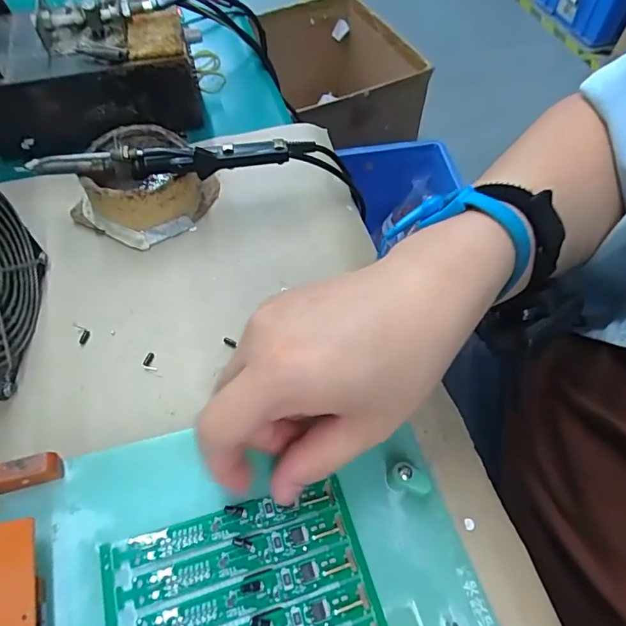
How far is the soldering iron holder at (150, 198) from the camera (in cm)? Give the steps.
Edges: (87, 149), (212, 206)
True size parallel to the image plane ≈ 10.8 cm
Size in pixels = sqrt((212 - 87)^2 + (206 - 149)^2) = 137 px
Focal length ≈ 470 px
Depth = focal length * true size / size in pixels = 470 * 10.8 / 137 = 37.1 cm
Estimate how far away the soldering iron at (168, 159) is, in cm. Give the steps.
Edges: (26, 168), (313, 150)
True size parallel to the image plane ≈ 20.8 cm
Size in pixels = sqrt((313 - 26)^2 + (168 - 150)^2) = 288 px
Depth = focal length * true size / size in pixels = 470 * 20.8 / 288 = 33.9 cm
